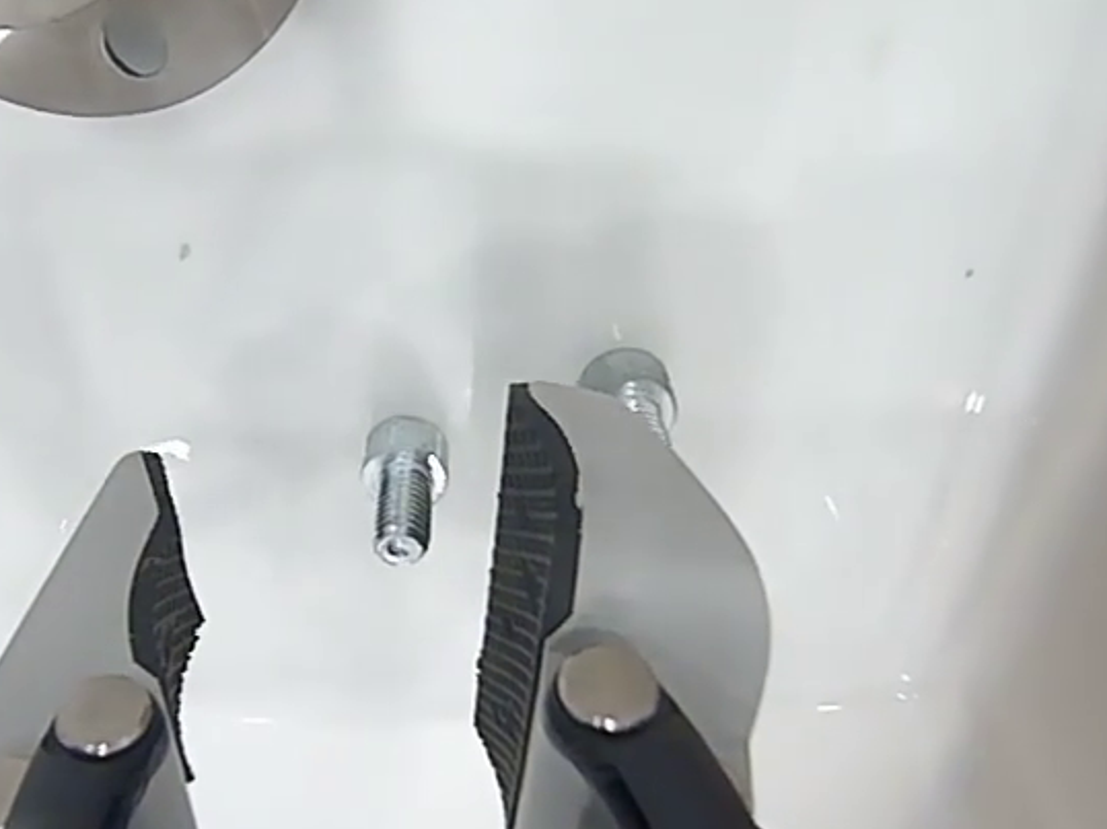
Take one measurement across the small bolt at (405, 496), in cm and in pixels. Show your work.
Real size ≈ 2.2 cm
Opposite edges: (405, 416), (405, 564)
Size in the image = 564 - 416 = 148 px
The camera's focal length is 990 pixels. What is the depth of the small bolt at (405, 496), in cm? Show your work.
Depth = focal length * real size / size in the image = 990 * 2.2 / 148 = 14.7 cm
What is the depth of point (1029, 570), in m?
0.150
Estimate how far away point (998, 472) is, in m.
0.143
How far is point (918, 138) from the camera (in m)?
0.114
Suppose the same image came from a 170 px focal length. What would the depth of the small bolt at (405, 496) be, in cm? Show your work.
Depth = focal length * real size / size in the image = 170 * 2.2 / 148 = 2.5 cm
